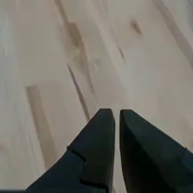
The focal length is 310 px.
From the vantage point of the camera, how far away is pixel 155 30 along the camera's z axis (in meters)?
0.332

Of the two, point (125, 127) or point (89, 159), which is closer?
point (89, 159)

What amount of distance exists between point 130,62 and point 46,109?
0.311ft

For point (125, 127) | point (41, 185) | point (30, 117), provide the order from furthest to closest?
point (30, 117) > point (125, 127) > point (41, 185)

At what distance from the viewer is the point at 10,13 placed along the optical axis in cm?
31.8

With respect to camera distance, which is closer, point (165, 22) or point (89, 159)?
point (89, 159)

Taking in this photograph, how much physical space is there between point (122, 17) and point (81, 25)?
0.152 feet

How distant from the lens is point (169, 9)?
350mm

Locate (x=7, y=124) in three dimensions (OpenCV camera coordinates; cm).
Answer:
(-7.4, 2.3, 26.0)

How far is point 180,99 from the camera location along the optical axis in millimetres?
292

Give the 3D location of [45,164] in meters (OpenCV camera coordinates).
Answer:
(-0.040, 0.053, 0.248)

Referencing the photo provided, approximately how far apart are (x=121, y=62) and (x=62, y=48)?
0.193ft

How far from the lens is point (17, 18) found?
1.037 ft

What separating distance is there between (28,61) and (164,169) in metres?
0.243

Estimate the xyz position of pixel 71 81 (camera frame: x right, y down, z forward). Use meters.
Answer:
(-0.023, -0.014, 0.287)

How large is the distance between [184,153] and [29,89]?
21.8 centimetres

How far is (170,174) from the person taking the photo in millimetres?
66

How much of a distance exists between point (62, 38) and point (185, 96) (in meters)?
0.132

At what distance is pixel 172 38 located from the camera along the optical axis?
32.9cm

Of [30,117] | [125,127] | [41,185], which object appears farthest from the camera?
[30,117]

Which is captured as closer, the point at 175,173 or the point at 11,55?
the point at 175,173

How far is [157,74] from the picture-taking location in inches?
11.94

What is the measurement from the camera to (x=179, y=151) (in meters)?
0.077
